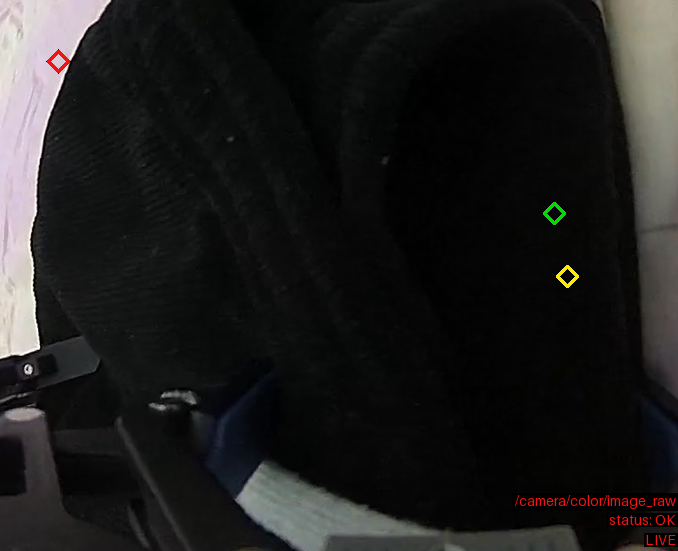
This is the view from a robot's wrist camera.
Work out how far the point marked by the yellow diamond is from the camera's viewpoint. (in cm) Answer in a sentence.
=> The point marked by the yellow diamond appears at a camera distance of 11.6 cm.
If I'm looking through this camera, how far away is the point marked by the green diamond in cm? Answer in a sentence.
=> From where the picture was taken, the point marked by the green diamond is about 11.6 cm away.
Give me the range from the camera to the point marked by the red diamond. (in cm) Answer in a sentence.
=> From the lens, the point marked by the red diamond is about 51.8 cm away.
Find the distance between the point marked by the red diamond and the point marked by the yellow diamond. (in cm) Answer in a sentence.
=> The direct distance between the point marked by the red diamond and the point marked by the yellow diamond works out to 52.7 cm.
